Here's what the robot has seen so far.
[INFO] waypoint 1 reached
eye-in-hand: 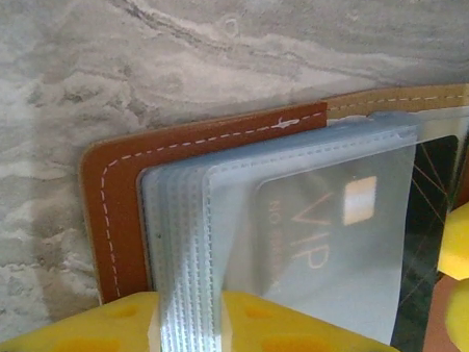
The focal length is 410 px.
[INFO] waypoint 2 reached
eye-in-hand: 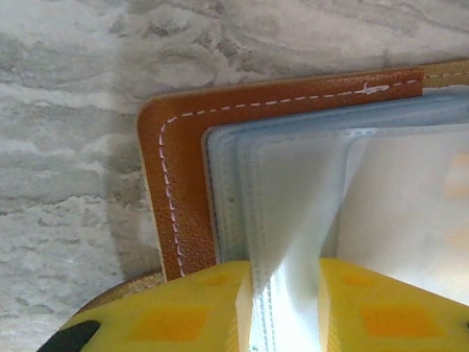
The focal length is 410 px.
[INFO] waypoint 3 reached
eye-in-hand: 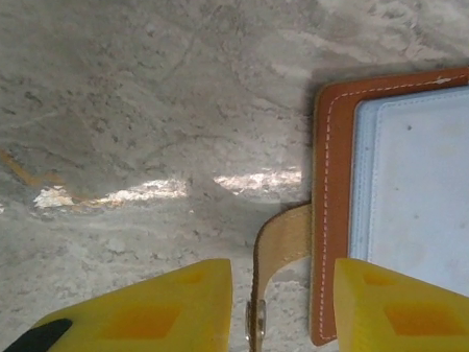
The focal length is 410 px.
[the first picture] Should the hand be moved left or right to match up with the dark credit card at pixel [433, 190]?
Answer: right
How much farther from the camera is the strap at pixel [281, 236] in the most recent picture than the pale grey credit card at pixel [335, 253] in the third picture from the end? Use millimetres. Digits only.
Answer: 40
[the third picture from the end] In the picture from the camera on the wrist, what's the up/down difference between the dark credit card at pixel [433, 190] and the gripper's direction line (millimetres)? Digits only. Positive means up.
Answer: 21
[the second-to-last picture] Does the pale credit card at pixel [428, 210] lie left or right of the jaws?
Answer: right
